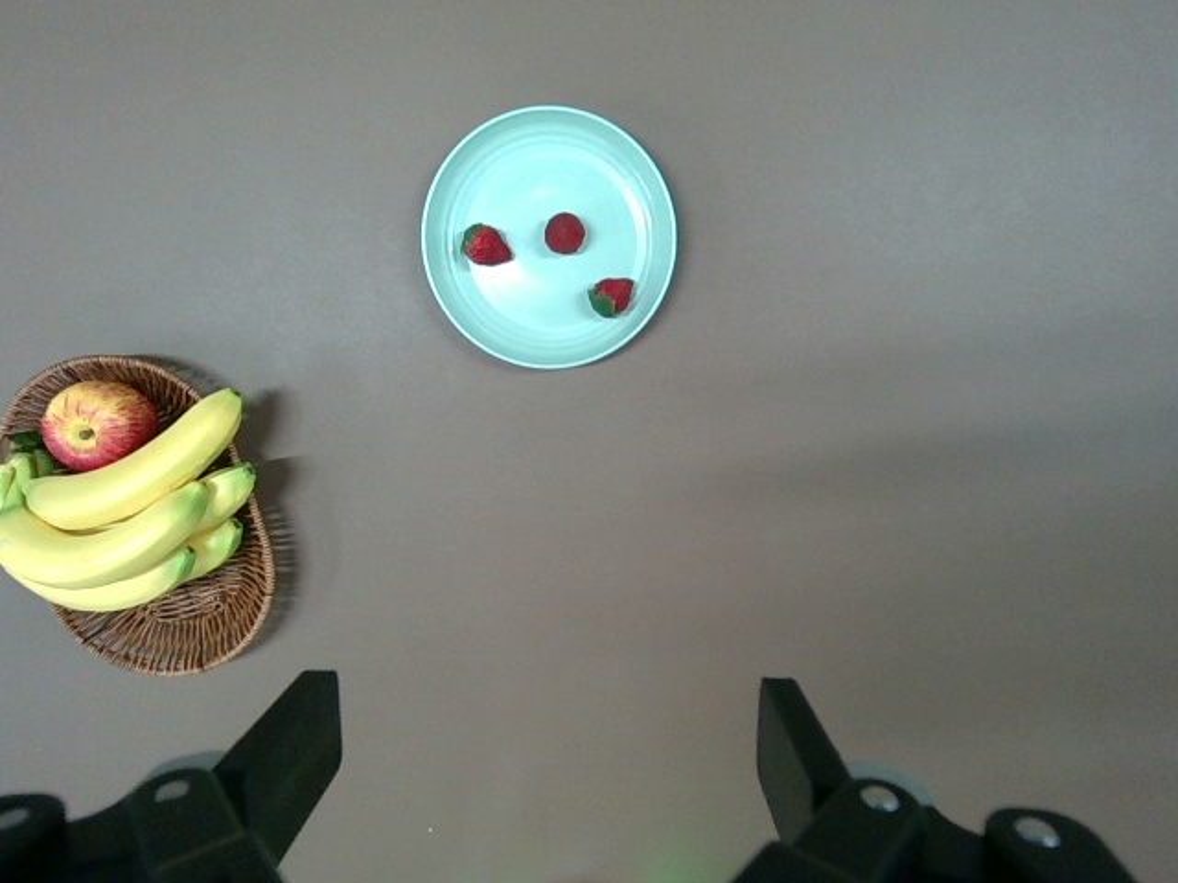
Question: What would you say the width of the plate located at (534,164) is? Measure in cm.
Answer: Approximately 19.9 cm.

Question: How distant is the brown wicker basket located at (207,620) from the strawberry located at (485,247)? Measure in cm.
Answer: Approximately 41.4 cm.

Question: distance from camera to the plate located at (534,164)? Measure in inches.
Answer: Approximately 22.1 in.

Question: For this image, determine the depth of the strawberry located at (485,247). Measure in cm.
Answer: Approximately 55.1 cm.

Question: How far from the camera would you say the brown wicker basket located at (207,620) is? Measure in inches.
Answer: Approximately 24.9 in.

